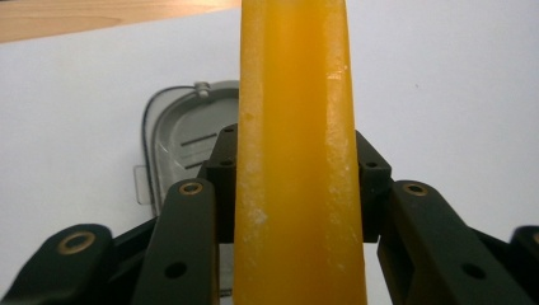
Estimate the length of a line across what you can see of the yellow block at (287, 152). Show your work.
True size ≈ 3.2 cm
Opposite edges: (238, 152), (355, 152)
Size in the image = 355 − 238 = 117 px
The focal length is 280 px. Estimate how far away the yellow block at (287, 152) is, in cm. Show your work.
Distance = focal length × true size ÷ size in the image = 280 × 3.2 ÷ 117 = 7.7 cm
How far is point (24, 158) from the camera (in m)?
0.188
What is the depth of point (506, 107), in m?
0.280
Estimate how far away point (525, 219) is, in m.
0.239
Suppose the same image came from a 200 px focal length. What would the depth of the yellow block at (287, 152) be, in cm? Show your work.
Distance = focal length × true size ÷ size in the image = 200 × 3.2 ÷ 117 = 5.5 cm
